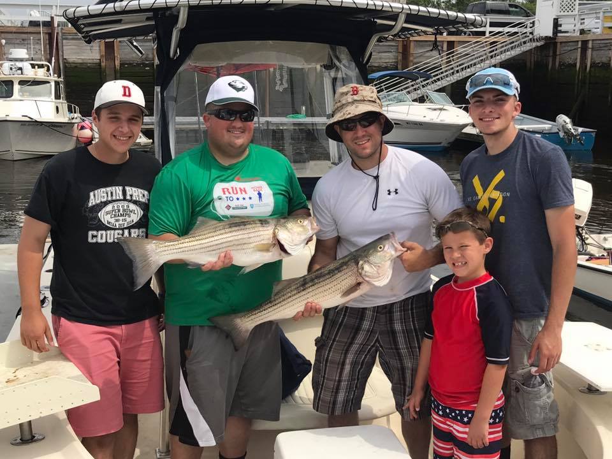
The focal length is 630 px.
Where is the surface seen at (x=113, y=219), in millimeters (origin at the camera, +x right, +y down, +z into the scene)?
(-872, -45, 2869)

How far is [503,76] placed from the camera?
9.02ft

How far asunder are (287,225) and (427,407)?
1136mm

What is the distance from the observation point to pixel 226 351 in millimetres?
2949

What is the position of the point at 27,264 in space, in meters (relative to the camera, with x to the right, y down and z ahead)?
(-1.25, 0.16, 2.83)

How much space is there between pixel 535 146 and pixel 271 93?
2388 mm

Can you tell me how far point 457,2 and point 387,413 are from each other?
49.1 m

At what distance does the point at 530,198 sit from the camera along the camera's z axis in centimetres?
264

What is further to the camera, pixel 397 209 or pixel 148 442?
pixel 148 442

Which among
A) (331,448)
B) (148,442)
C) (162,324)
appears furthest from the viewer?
(148,442)

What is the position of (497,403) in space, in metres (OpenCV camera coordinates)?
(0.82, 0.74, 2.71)

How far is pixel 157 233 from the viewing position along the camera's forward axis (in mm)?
2791

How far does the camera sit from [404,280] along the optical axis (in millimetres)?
3066

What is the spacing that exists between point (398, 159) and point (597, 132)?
24725 millimetres

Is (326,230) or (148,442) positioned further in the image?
(148,442)

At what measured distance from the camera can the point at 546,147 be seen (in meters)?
2.63

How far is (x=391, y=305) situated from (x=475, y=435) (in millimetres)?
709

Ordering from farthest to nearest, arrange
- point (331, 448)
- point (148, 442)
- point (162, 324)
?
point (148, 442) > point (162, 324) > point (331, 448)

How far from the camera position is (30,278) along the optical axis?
2.84 metres

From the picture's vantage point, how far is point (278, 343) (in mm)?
3182

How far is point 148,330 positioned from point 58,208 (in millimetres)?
710

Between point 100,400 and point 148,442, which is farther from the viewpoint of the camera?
point 148,442

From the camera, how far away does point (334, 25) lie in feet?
14.2
